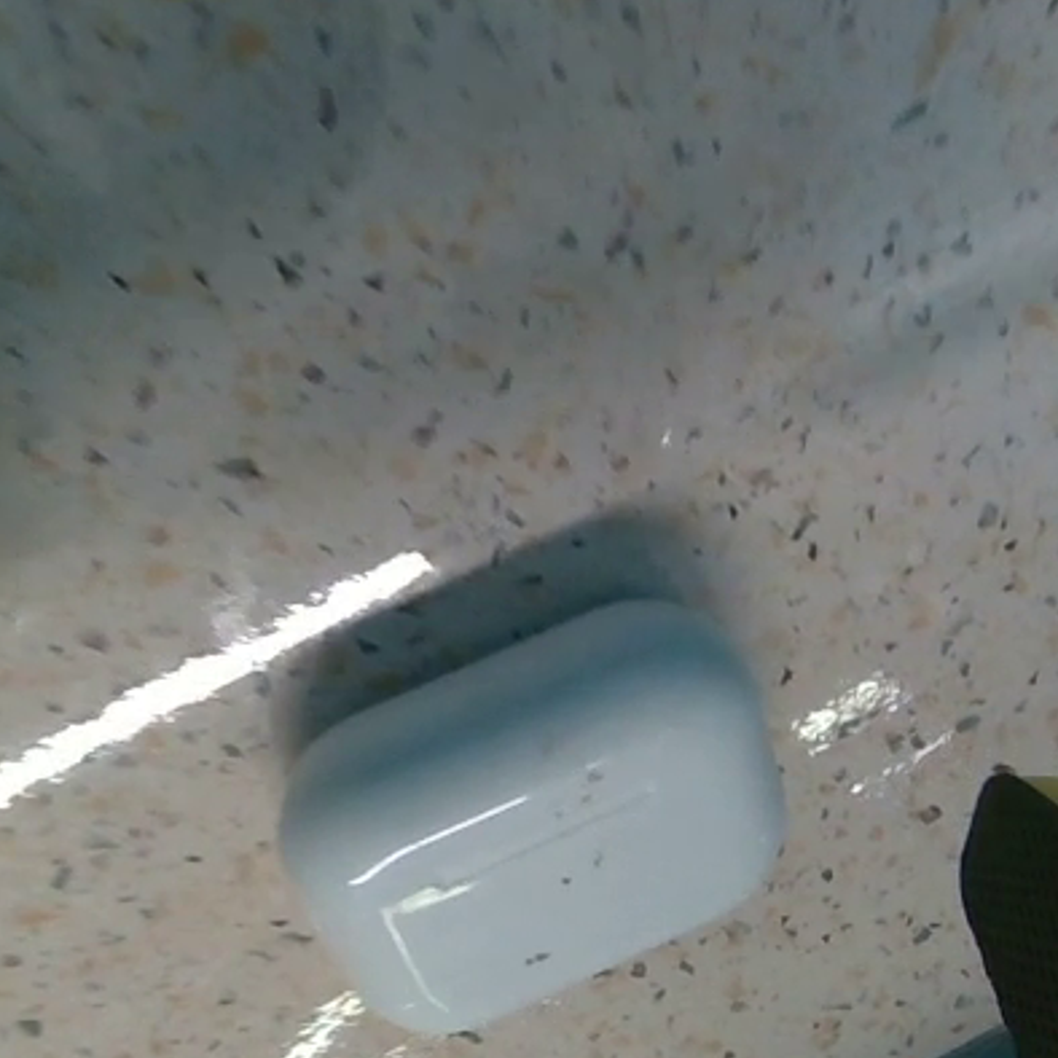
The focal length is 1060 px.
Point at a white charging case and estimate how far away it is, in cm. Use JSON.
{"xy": [562, 806], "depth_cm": 11.6}
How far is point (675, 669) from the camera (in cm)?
11.8
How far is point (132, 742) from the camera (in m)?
0.125
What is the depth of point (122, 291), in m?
0.109
